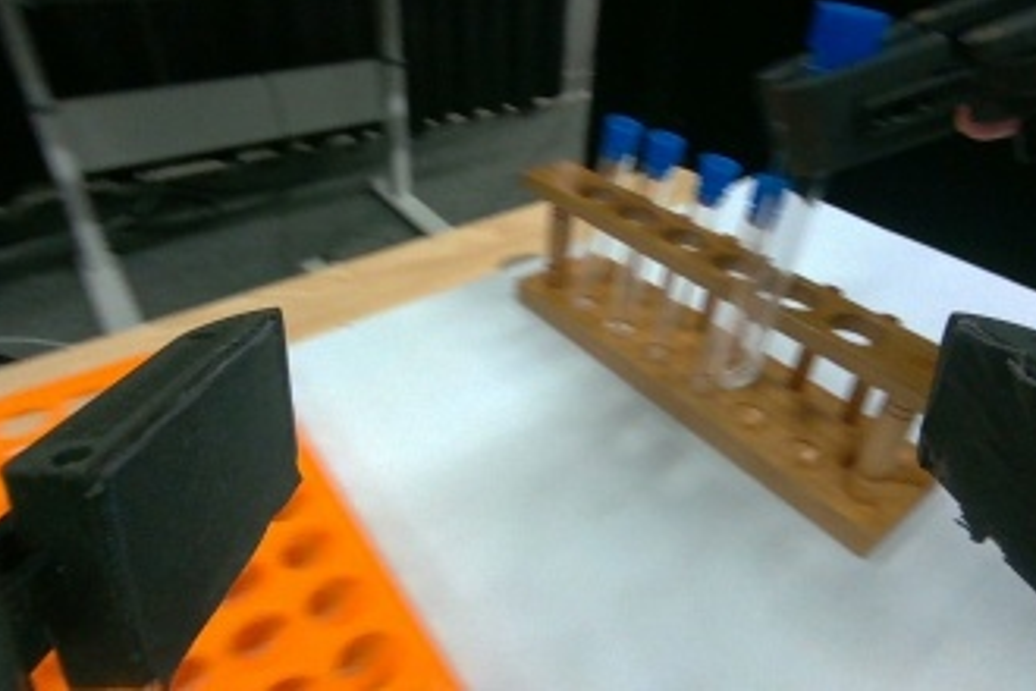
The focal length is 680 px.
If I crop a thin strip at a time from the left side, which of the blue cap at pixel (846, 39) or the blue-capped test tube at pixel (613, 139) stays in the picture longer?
The blue cap.
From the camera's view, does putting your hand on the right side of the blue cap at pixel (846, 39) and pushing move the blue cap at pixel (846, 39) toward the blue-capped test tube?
Yes.
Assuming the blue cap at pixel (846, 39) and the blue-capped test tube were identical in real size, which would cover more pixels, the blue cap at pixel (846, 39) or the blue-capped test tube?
The blue cap.
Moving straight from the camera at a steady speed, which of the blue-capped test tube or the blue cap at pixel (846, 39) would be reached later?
The blue-capped test tube.
